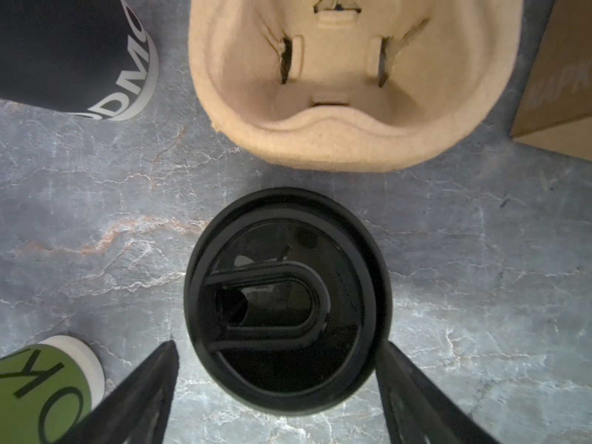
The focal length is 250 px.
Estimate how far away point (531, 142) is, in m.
0.124
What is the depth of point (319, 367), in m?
0.092
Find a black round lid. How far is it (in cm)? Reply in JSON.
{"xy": [288, 289], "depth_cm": 9.8}
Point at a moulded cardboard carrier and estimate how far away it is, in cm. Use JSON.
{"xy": [337, 85], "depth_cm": 12.1}
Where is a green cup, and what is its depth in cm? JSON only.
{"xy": [19, 401], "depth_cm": 13.3}
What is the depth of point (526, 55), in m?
0.127
